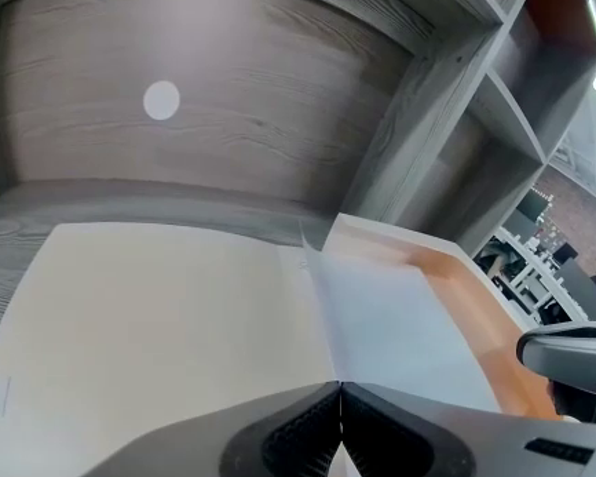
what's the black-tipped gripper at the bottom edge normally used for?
It's used for grasping and holding objects.
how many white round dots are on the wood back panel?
just one
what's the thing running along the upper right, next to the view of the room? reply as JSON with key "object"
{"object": "wooden shelving unit"}
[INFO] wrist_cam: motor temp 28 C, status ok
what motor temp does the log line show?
The log shows a motor temp of 28 C.
distance camera the sheet seen at (x=381, y=331)
Give it in inches.
6.7
